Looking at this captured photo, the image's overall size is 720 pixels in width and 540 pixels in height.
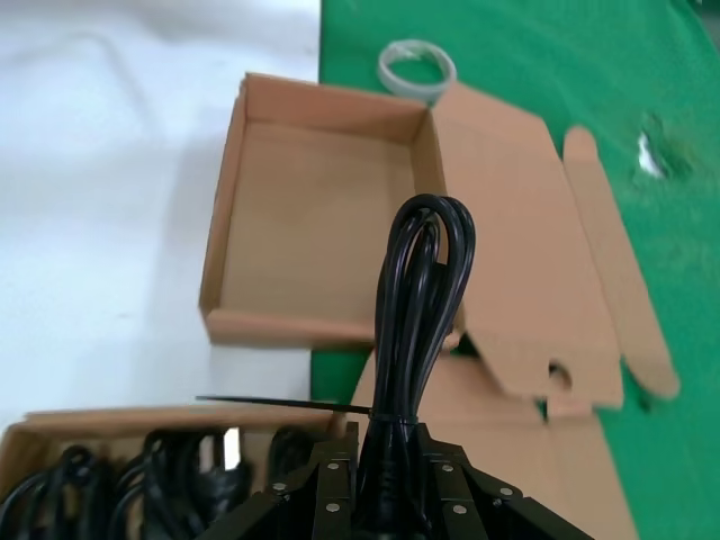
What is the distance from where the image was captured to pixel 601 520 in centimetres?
32.0

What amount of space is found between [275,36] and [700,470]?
610mm

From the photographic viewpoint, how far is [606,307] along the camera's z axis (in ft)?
1.353

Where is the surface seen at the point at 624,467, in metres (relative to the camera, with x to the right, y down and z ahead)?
(0.207, 0.154, 0.344)

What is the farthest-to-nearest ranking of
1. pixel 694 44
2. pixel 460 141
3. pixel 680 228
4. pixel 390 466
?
1. pixel 694 44
2. pixel 680 228
3. pixel 460 141
4. pixel 390 466

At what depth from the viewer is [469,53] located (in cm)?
57.8

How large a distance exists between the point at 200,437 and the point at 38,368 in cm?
13.5

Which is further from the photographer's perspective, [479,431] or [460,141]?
[460,141]

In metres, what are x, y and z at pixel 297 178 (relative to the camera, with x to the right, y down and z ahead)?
(-0.062, -0.090, 0.422)

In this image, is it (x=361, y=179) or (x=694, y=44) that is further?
(x=694, y=44)

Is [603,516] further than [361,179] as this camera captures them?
No

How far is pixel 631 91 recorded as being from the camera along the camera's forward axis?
1.951ft

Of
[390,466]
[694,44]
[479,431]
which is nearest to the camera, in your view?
[390,466]

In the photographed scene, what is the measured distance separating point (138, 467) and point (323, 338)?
0.463 ft

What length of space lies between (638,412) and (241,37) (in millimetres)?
565

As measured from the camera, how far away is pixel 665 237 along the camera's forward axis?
1.548 feet

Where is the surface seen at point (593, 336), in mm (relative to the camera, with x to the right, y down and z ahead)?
(203, 56, 384)

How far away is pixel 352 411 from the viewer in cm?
27.6

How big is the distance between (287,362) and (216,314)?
0.078m

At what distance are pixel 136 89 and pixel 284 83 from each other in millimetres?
164

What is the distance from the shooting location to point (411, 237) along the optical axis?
148 millimetres

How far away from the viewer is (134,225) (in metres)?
0.373

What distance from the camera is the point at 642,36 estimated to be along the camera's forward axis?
66.9 centimetres
